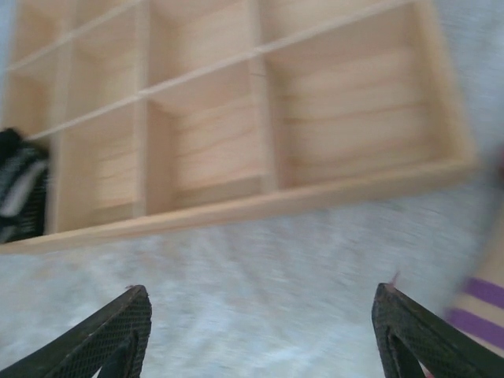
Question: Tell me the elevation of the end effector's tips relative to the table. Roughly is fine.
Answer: around 14cm

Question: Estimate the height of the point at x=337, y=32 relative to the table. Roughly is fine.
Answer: around 4cm

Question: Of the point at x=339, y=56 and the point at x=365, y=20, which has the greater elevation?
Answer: the point at x=365, y=20

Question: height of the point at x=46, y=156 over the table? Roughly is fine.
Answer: around 3cm

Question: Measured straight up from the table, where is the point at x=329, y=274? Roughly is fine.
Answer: around 0cm

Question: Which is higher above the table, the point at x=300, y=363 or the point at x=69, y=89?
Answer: the point at x=69, y=89

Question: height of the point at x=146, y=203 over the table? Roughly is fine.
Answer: around 5cm

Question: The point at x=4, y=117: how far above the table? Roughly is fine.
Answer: around 5cm

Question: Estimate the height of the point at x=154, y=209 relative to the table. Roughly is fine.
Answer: around 4cm

